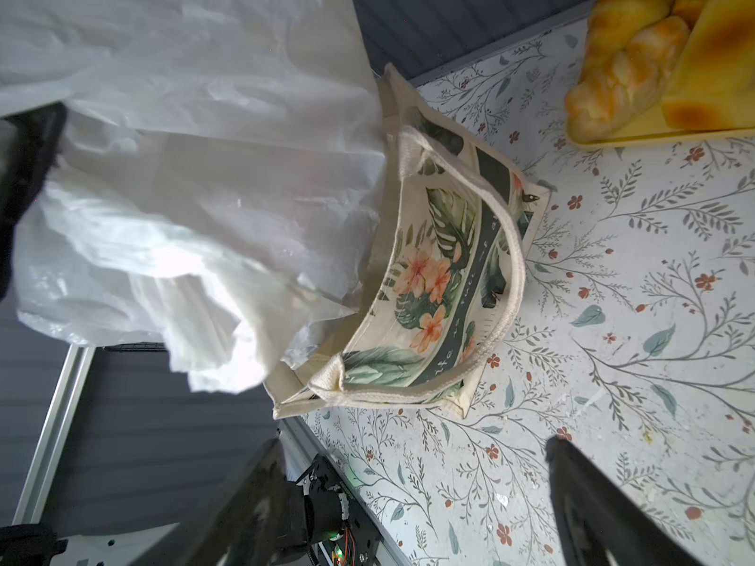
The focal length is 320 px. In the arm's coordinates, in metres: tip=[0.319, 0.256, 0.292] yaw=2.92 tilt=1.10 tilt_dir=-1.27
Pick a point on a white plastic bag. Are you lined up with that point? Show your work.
White plastic bag: at (209, 97)
Spot straight below the gripper: (638, 433)
Error right in the image ≈ -0.056 m
Error up in the image ≈ 0.131 m
Image right, in the arm's axes = (cos(yaw), sin(yaw)) = (cos(2.92), sin(2.92)) = (-0.976, 0.220)
Image up, in the arm's axes = (-sin(yaw), cos(yaw)) = (-0.220, -0.976)
Move = error right × image right + error up × image up = -0.056 × (-0.976, 0.220) + 0.131 × (-0.220, -0.976) = (0.026, -0.140) m
Goal = tip + move = (0.319, 0.256) + (0.026, -0.140) = (0.345, 0.116) m
Length of the move = √(0.026² + (-0.140)²) = 0.142 m
Lined up (within 0.02 m)? 0.142 ≥ 0.02, so no
